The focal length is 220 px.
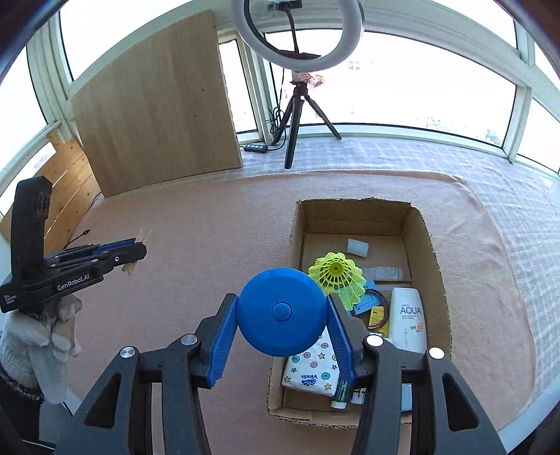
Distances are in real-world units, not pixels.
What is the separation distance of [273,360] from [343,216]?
208 millimetres

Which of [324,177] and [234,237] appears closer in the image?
[234,237]

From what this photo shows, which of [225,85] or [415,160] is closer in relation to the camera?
[225,85]

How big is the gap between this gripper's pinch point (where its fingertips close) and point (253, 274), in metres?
0.18

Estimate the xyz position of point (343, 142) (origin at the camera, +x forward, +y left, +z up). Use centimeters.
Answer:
(49.9, -16.0, 25.8)

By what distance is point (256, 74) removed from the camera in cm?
38.4

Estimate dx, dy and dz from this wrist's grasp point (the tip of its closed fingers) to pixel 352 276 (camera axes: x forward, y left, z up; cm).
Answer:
(7.4, -6.9, 0.4)

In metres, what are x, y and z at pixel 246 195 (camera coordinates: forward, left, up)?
(0.411, 0.067, 0.092)

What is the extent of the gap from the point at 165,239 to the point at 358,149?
47.8 cm

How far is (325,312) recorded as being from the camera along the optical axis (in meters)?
0.11

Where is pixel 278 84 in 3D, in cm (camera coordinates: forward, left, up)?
(44.1, 0.8, 40.3)

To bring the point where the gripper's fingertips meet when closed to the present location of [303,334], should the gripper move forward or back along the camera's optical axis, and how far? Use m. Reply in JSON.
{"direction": "back", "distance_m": 0.027}

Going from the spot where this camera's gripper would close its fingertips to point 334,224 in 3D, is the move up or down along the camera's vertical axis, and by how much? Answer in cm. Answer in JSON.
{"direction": "up", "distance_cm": 6.3}

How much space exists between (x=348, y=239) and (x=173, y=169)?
47.1cm

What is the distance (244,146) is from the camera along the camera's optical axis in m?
0.55

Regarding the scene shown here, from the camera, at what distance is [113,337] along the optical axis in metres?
0.26

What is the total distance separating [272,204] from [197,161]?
0.828ft

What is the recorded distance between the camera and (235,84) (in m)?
0.46

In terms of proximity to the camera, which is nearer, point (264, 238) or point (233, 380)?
point (233, 380)

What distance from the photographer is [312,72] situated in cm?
34.2

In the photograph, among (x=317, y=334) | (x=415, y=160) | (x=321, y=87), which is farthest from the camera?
(x=321, y=87)

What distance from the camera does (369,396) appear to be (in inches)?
2.00

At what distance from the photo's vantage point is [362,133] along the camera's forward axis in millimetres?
508

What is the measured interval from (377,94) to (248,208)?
0.47 m

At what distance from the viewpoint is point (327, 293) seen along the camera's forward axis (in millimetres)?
216

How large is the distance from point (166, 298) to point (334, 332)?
0.953 feet

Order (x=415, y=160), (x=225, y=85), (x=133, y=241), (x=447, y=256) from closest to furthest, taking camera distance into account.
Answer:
(x=133, y=241)
(x=447, y=256)
(x=225, y=85)
(x=415, y=160)
